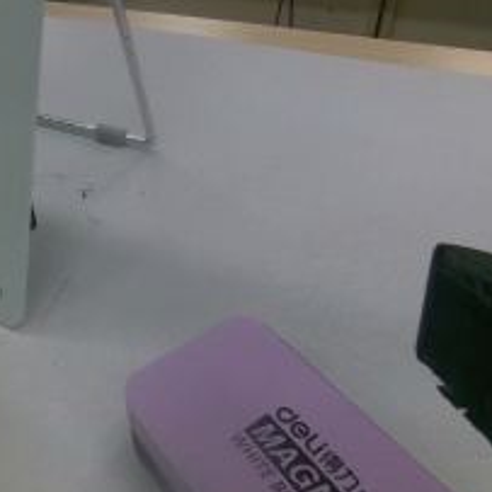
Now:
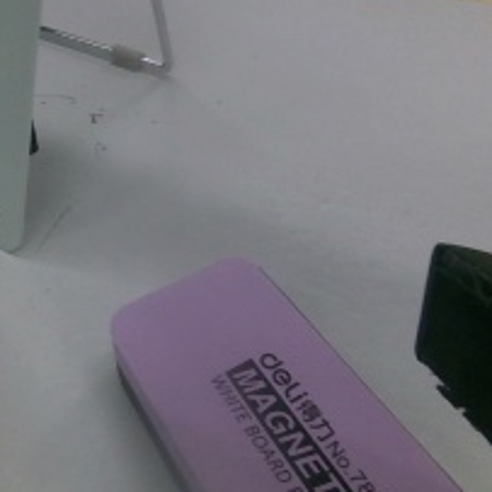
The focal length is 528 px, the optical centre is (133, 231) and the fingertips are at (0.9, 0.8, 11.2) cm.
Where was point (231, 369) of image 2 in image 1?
[249, 426]
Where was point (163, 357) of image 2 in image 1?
[180, 419]
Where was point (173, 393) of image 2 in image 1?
[194, 455]
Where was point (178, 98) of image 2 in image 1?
[164, 169]
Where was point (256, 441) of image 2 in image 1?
out of view
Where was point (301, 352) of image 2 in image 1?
[315, 404]
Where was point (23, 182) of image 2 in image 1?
[25, 258]
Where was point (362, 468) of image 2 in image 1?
out of view
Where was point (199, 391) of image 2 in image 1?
[221, 451]
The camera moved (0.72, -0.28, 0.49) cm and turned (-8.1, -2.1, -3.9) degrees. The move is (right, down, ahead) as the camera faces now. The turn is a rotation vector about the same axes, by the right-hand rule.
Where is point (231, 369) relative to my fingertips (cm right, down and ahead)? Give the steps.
In image 1: (249, 426)
Lens distortion: small
Corrected for the turn = (249, 426) rotated by (8.1, 2.1, 3.9) degrees = (254, 354)
Parallax in x = 254 - 231 = 23 px
Pixels from centre = 254 - 133 = 121 px
Depth = (focal length * move right - pixels from centre * move ahead) / parallax = (528 * 0.72 - 121 * 0.49) / 23 = (380.16 - 59.29) / 23 = 320.87 / 23 = 14.0 cm
Right of the camera = (x - centre x) * depth / focal length = (231 - 133) * 14.0 / 528 = 2.6 cm
Down from the camera = (y - centre y) * depth / focal length = (369 - 231) * 14.0 / 528 = 3.7 cm
From the fingertips = (right, down, depth) - fingertips = (2.6, 3.7, 14.0) - (0.9, 0.8, 11.2) = (1.7, 2.9, 2.8) cm
Between the fingers? no
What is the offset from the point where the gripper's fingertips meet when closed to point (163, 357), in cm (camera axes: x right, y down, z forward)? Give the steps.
In image 1: (180, 419)
Lens distortion: small
Corrected for the turn = (180, 419) rotated by (8.1, 2.1, 3.9) degrees = (187, 342)
Parallax in x = 187 - 163 = 24 px
Pixels from centre = 187 - 133 = 54 px
Depth = (focal length * move right - pixels from centre * move ahead) / parallax = (528 * 0.72 - 54 * 0.49) / 24 = (380.16 - 26.46) / 24 = 353.7 / 24 = 14.7 cm
Right of the camera = (x - centre x) * depth / focal length = (163 - 133) * 14.7 / 528 = 0.8 cm
Down from the camera = (y - centre y) * depth / focal length = (357 - 231) * 14.7 / 528 = 3.5 cm
From the fingertips = (right, down, depth) - fingertips = (0.8, 3.5, 14.7) - (0.9, 0.8, 11.2) = (-0.1, 2.7, 3.5) cm
Between the fingers? no
